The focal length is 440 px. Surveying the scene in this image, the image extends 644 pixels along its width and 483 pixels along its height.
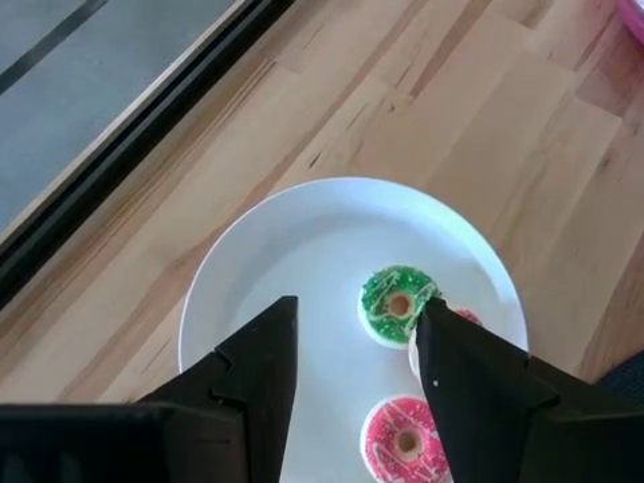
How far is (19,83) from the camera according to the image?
165.8 centimetres

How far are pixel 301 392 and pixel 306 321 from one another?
43 millimetres

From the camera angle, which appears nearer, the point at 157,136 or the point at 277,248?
the point at 277,248

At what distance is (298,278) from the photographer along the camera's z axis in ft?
0.942

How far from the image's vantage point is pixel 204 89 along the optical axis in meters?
0.352

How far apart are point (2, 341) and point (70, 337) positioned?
0.155 feet

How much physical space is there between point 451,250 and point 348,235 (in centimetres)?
6.8

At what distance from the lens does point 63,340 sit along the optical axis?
0.935 feet

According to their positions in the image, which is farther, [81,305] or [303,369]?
[81,305]

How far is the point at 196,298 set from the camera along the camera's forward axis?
0.269 m

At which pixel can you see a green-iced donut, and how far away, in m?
(397, 298), 0.269 m

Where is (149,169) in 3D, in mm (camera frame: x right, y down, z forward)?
(-131, -54, 330)

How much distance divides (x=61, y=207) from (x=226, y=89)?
0.154 metres

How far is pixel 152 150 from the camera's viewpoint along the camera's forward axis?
1.104ft

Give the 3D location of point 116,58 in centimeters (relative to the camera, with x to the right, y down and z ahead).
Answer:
(-79.1, -70.4, 167.0)

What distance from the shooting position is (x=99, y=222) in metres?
0.316

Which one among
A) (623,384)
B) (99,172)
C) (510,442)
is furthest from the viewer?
(99,172)

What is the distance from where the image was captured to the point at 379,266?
285 millimetres
